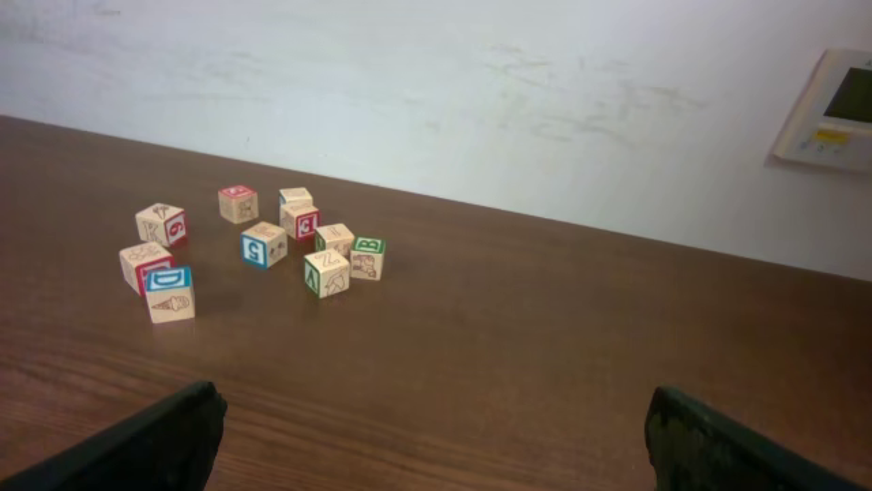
the tan block seen at (324, 272) real width = 0.04 m
